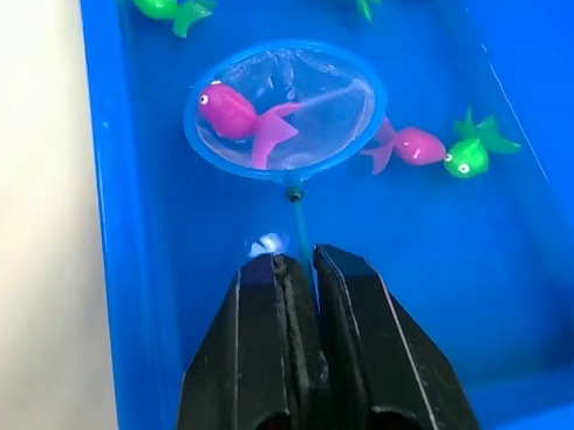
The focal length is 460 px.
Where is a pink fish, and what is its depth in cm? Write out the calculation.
Position in the image: (227, 110)
Endpoints: (203, 115), (290, 139)
Size in the image = √((290 - 203)² + (139 - 115)²) = 90 px
Actual size ≈ 3.3 cm
Distance from the camera = focal length · actual size / size in the image = 460 · 3.3 / 90 = 16.9 cm
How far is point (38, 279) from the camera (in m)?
0.188
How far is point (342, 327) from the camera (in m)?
0.068
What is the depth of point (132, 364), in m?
0.101
